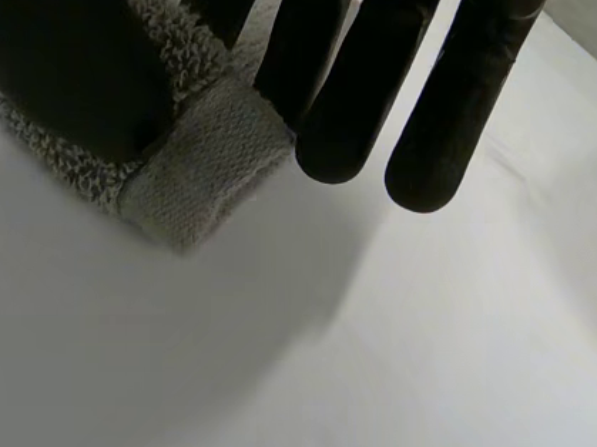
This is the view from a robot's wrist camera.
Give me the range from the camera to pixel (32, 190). 0.121m
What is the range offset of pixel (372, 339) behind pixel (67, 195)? 0.031m
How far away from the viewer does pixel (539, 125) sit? 0.338m
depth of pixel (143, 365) 0.114m
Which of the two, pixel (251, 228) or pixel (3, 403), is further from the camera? pixel (251, 228)
